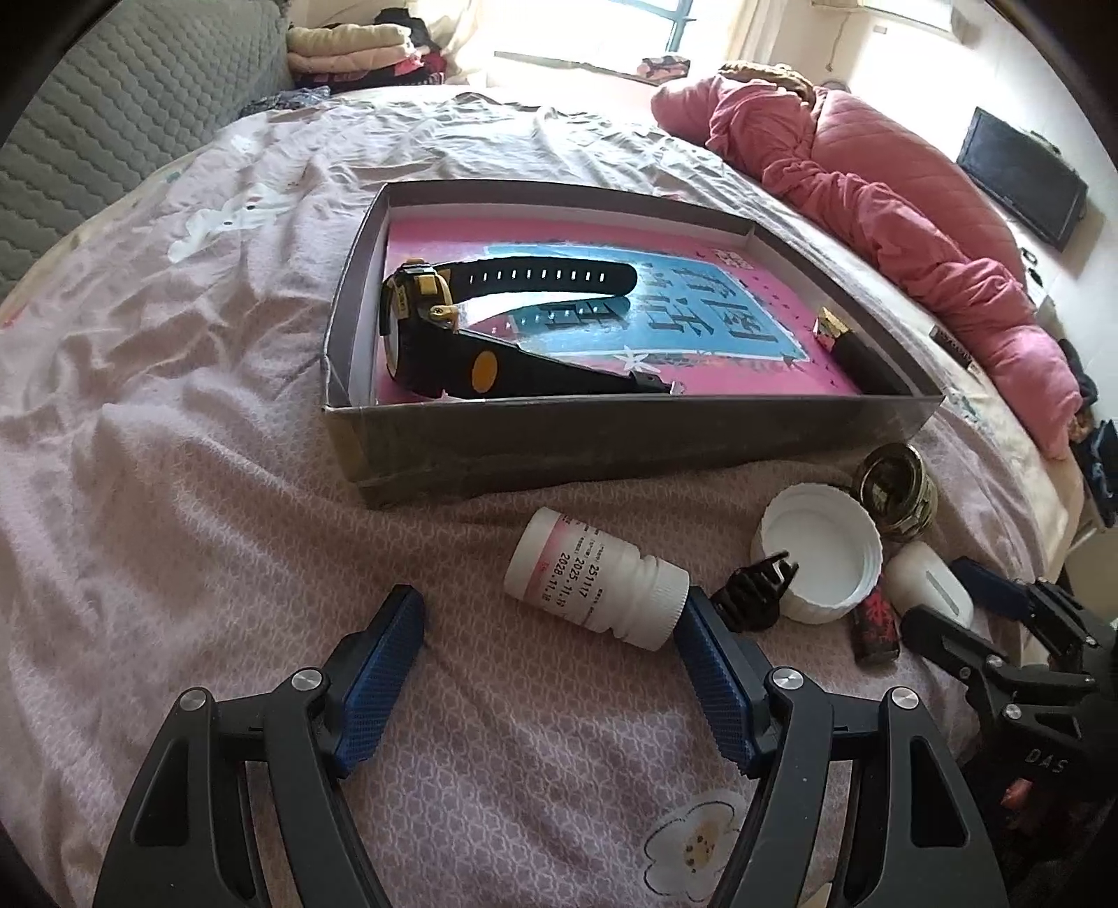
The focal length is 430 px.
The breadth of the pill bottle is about 1.0 in.
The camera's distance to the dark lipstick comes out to 7.9 in.
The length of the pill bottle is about 1.8 in.
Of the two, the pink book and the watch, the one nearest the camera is the watch.
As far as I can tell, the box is 4.7 in from the camera.
